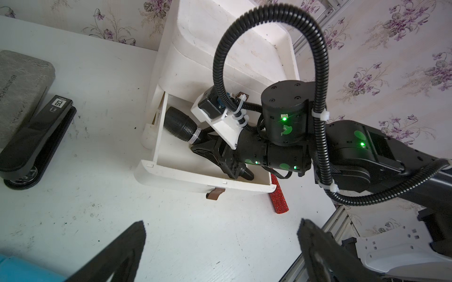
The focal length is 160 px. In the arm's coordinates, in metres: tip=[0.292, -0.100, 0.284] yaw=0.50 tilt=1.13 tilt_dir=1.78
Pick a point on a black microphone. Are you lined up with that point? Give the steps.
Black microphone: at (182, 124)
Spot straight below the gripper: (147, 242)
Gap right in the image ~ -0.002 m
Gap up in the image ~ 0.169 m
Image right, in the arm's axes = (cos(yaw), sin(yaw)) = (cos(0.50), sin(0.50)) = (0.878, 0.479)
Image up, in the arm's axes = (-sin(yaw), cos(yaw)) = (-0.479, 0.878)
Move = gap right * image right + gap up * image up = -0.002 * (0.878, 0.479) + 0.169 * (-0.479, 0.878) = (-0.083, 0.147) m
New position = tip + move = (0.292, -0.100) + (-0.083, 0.147) = (0.209, 0.047) m
Length of the move = sqrt((-0.083)**2 + 0.147**2) = 0.169 m
Lined up (within 0.02 m)? 0.169 >= 0.02, so no
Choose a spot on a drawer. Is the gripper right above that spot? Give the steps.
Drawer: at (195, 181)
Spot straight below the gripper: (147, 242)
Gap right in the image ~ 0.025 m
Gap up in the image ~ 0.066 m
Image right, in the arm's axes = (cos(yaw), sin(yaw)) = (cos(0.50), sin(0.50)) = (0.878, 0.479)
Image up, in the arm's axes = (-sin(yaw), cos(yaw)) = (-0.479, 0.878)
Move = gap right * image right + gap up * image up = 0.025 * (0.878, 0.479) + 0.066 * (-0.479, 0.878) = (-0.010, 0.070) m
New position = tip + move = (0.292, -0.100) + (-0.010, 0.070) = (0.282, -0.030) m
Length of the move = sqrt((-0.010)**2 + 0.070**2) = 0.071 m
Lined up (within 0.02 m)? 0.071 >= 0.02, so no
